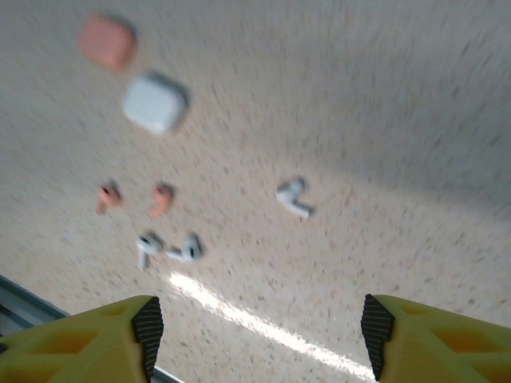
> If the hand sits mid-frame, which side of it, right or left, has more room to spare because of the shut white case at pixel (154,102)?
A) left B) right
B)
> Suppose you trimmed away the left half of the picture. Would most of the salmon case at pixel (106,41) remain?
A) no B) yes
A)
